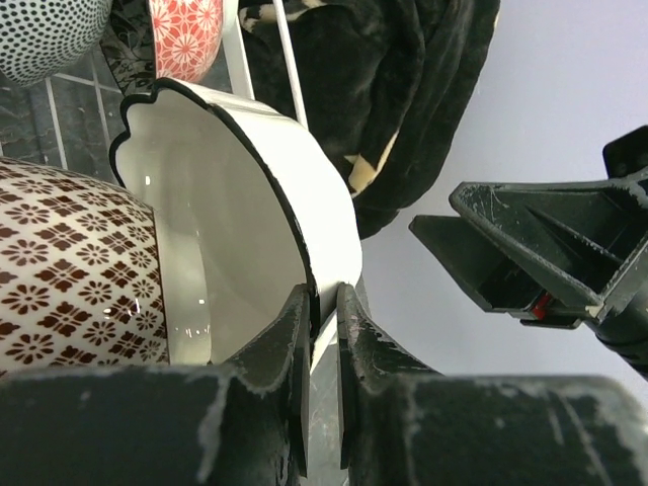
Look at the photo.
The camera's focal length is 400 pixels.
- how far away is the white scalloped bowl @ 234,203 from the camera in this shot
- It's 16.8 centimetres away.
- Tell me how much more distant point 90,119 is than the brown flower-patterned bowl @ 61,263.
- Looks like 15.6 centimetres.
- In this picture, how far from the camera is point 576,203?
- It's 19.4 centimetres away.
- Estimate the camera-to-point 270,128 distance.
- The camera is 13.3 centimetres from point 270,128.
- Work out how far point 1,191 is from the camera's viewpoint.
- About 10.4 centimetres from the camera.
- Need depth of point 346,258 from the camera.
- The camera is 15.0 centimetres from point 346,258.
